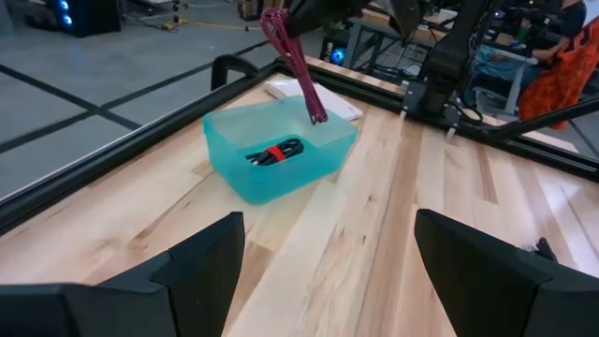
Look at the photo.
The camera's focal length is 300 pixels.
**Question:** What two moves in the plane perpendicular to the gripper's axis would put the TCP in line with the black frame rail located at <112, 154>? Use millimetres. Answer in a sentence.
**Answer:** Aligning the claw with the black frame rail located at <112, 154> in the gripper's frame takes 240 millimetres to the left and 50 millimetres down.

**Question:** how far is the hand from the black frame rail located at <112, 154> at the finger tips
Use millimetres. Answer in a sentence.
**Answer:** From the end effector fingertips to the black frame rail located at <112, 154> it is 351 millimetres.

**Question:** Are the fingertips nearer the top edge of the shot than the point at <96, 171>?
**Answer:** No.

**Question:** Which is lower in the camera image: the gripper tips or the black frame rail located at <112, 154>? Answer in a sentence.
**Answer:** The gripper tips are lower in the camera image.

